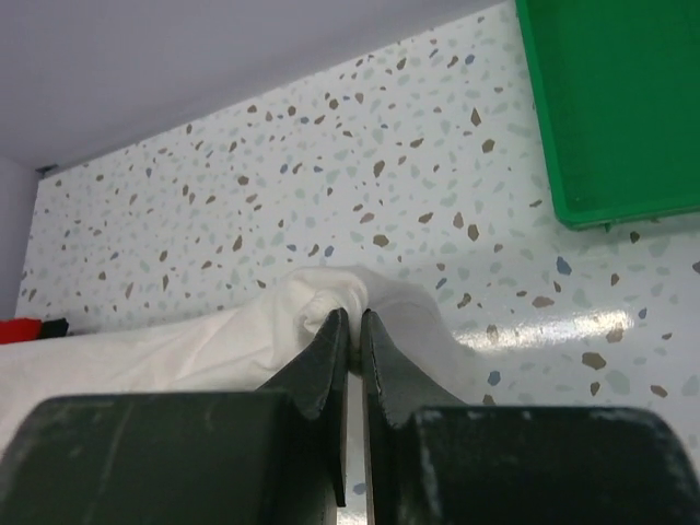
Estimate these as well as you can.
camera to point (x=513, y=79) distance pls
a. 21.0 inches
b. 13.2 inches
a. 21.0 inches
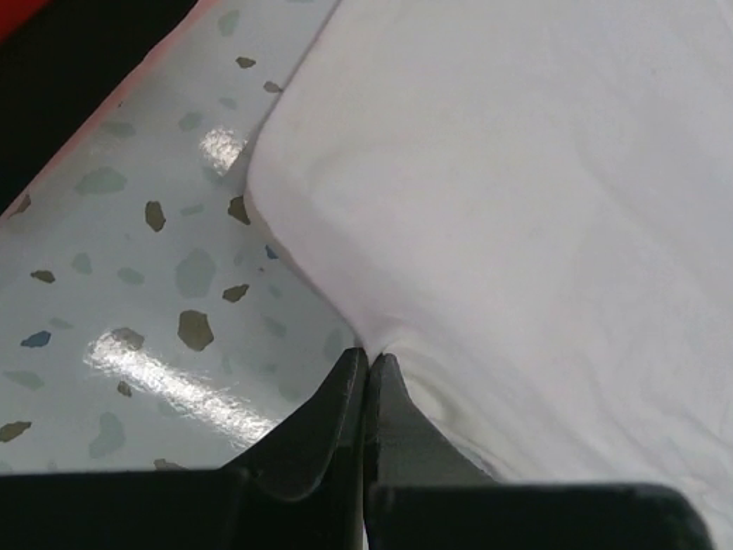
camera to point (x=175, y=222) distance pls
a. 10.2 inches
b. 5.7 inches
a. 10.2 inches
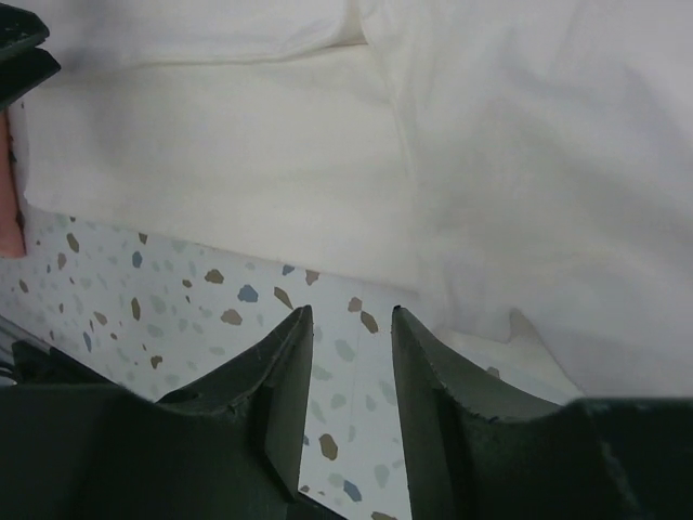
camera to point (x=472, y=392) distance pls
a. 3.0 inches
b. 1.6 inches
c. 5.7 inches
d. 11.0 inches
a. 3.0 inches
